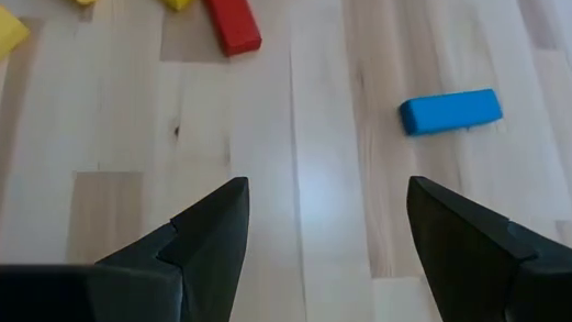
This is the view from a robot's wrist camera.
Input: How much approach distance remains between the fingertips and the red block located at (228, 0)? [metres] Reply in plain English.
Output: Along where the gripper points, the separation between its tips and the red block located at (228, 0) is 0.164 m.
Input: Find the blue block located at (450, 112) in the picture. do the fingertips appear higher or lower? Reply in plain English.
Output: The fingertips are lower in the picture.
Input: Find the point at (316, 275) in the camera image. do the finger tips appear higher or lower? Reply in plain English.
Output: The finger tips are higher in the camera image.
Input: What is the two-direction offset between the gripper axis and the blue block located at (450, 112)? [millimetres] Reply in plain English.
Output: To line the gripper up with the blue block located at (450, 112) in its own frame, it should move 103 mm right and 21 mm down.
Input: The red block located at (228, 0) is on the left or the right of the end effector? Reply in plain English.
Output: To grasp the red block located at (228, 0), the jaws have to slide left.
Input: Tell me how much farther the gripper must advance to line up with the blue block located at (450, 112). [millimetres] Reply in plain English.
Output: Along where the gripper points, the separation between its tips and the blue block located at (450, 112) is 150 mm.
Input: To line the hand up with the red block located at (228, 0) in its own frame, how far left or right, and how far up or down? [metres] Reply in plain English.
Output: The alignment correction needed for the red block located at (228, 0) in the gripper frame is 0.055 m left and 0.055 m up.
